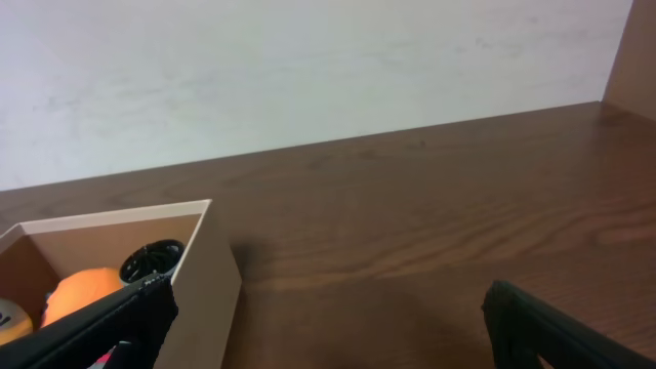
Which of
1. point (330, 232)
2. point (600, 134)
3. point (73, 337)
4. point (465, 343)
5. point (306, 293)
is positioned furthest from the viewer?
point (600, 134)

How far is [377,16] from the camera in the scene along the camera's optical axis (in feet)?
1.708

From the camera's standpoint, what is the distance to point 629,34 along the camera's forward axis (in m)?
0.546

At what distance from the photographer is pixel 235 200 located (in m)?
0.481

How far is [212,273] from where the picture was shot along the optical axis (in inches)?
10.74

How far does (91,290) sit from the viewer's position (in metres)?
0.267

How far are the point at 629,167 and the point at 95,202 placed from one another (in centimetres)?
77.0

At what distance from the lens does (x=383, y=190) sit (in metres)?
0.454

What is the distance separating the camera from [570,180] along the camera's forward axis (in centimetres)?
41.4

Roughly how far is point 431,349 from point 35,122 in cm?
69.7

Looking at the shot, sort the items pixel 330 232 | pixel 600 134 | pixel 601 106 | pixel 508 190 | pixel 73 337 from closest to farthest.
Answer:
pixel 73 337 < pixel 330 232 < pixel 508 190 < pixel 600 134 < pixel 601 106

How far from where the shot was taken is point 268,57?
1.771ft

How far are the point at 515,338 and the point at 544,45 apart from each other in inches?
25.22

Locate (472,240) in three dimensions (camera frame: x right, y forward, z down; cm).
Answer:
(15.4, 34.7, 6.0)

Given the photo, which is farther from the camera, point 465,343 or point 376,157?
point 376,157

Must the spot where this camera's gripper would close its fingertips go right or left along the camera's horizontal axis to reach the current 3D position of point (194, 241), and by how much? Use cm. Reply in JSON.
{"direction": "left", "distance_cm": 9.7}

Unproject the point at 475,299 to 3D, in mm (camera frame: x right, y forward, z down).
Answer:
(130, 285, 101)

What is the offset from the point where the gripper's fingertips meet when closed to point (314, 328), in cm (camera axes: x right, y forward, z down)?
(-0.9, 18.8, 8.9)

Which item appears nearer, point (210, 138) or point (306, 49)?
point (306, 49)

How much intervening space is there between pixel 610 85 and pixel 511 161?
12.18 inches

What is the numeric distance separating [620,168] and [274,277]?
455mm

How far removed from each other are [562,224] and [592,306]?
0.108 metres

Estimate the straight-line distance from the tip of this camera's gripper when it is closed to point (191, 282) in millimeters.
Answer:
171

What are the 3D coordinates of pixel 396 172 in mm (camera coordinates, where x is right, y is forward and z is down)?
(105, 489, -15)

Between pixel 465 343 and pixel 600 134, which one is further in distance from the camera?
pixel 600 134

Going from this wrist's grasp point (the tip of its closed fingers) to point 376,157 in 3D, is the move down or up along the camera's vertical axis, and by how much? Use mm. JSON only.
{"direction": "up", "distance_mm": 76}

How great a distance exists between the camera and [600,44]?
1.853ft
